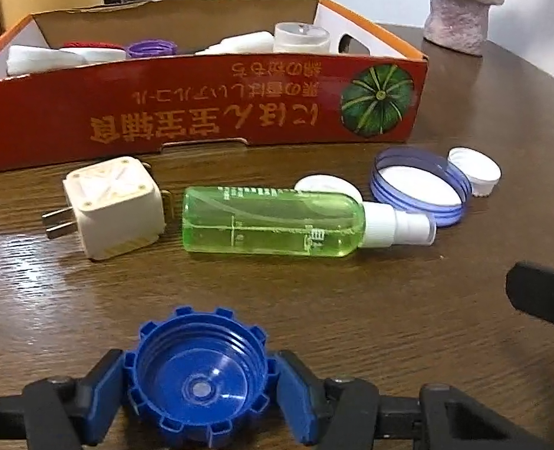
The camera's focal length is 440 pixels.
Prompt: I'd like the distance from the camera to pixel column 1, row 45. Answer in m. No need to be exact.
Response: 0.29 metres

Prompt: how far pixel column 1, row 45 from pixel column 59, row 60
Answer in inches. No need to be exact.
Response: 5 inches

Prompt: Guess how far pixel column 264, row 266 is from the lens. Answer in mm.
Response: 216 millimetres

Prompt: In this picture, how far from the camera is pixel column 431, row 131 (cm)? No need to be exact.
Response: 36 centimetres

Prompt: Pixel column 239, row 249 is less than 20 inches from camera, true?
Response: yes

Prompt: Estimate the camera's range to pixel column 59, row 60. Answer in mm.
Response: 222 millimetres

